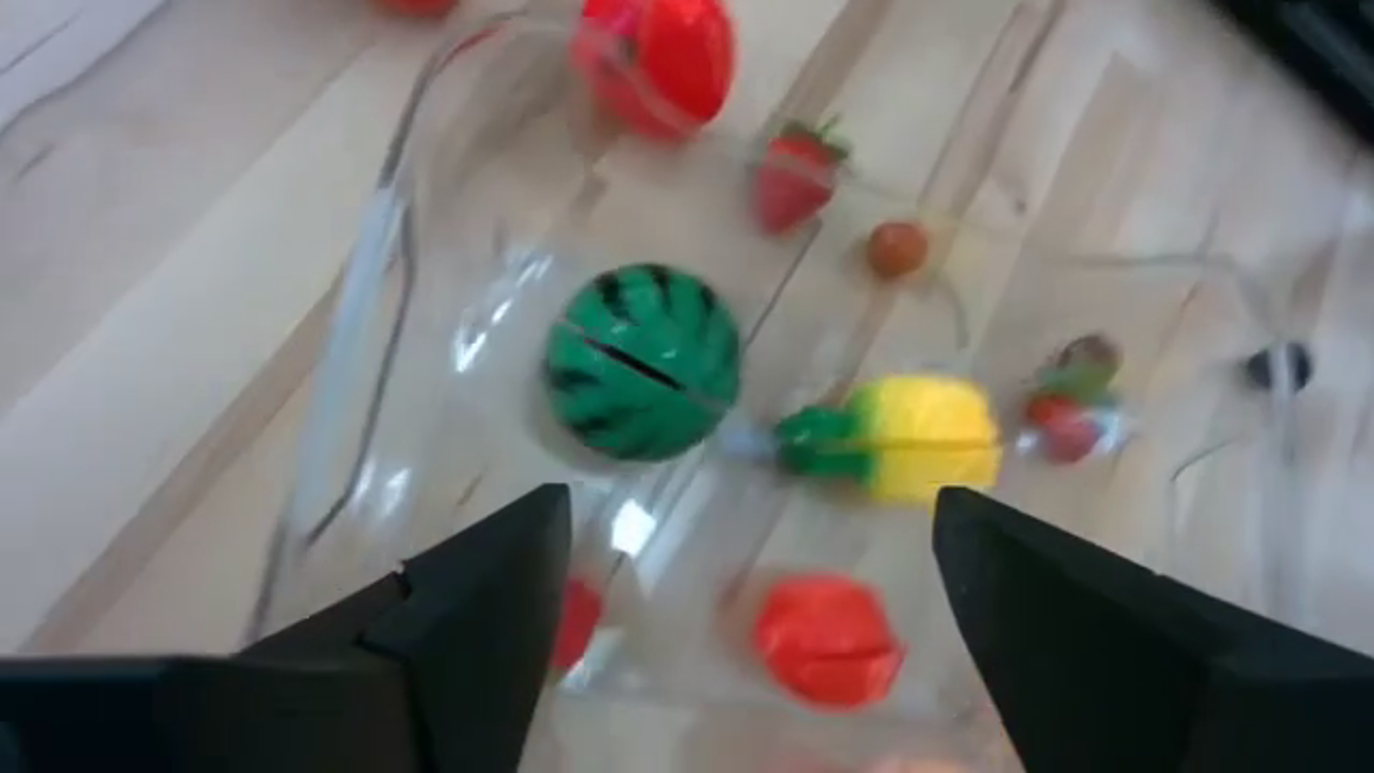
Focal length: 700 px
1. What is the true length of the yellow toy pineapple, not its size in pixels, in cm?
7.8 cm
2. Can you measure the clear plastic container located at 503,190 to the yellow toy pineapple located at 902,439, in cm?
16.9 cm
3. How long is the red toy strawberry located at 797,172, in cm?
4.7 cm
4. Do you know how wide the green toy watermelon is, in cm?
5.8 cm
